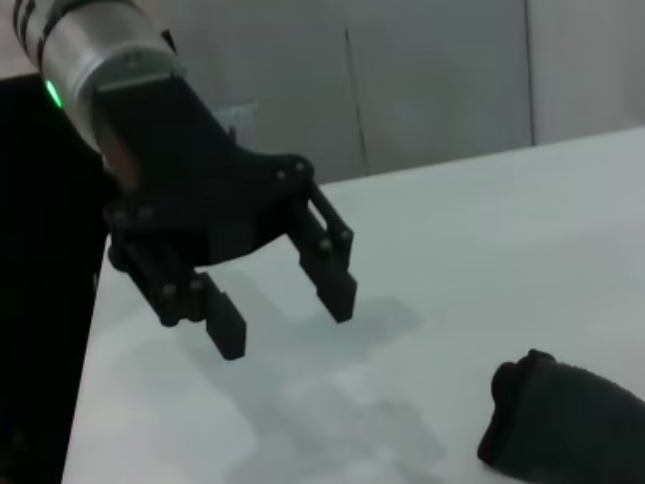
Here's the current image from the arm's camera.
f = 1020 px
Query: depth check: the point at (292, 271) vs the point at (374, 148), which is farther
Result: point at (374, 148)
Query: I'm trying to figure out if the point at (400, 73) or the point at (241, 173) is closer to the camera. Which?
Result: point at (241, 173)
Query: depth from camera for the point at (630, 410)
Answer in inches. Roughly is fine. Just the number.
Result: 16
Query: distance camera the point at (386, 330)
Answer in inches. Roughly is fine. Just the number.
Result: 22
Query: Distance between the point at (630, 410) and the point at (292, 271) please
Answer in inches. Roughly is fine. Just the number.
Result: 11
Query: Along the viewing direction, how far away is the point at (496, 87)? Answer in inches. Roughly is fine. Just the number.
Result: 86
